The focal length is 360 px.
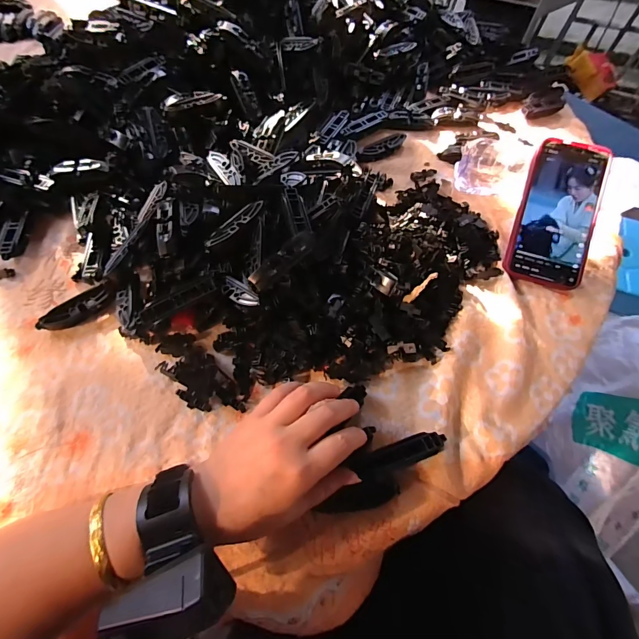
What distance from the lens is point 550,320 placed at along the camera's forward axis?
396mm

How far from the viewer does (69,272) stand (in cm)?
36.7

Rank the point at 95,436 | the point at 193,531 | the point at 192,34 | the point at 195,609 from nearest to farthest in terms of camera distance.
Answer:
1. the point at 195,609
2. the point at 193,531
3. the point at 95,436
4. the point at 192,34

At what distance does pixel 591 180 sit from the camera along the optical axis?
0.412 metres

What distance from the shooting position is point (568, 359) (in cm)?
37.6

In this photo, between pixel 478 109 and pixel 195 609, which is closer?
pixel 195 609

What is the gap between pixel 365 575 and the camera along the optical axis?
13.43 inches

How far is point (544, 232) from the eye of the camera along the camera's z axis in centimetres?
41.1

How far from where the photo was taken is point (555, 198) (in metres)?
0.413

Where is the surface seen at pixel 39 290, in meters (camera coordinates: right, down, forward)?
(-0.294, -0.030, 0.357)

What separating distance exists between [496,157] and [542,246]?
6.06 inches

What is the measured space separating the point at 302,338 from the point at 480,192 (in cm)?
31.4

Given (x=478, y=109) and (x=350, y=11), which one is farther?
(x=478, y=109)

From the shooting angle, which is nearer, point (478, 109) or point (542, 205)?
point (542, 205)

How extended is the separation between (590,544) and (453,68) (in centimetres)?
64.2

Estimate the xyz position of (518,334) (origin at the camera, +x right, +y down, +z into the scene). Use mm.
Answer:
(192, 15, 371)

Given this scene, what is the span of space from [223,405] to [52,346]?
176 mm

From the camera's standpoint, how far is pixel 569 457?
0.817m

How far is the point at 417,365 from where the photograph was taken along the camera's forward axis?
35.6 centimetres

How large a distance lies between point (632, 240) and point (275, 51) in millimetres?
963

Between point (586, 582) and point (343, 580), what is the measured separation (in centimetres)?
22.2

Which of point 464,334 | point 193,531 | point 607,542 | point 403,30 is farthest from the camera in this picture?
point 607,542

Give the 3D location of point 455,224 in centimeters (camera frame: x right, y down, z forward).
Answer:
(15.0, -10.7, 41.9)
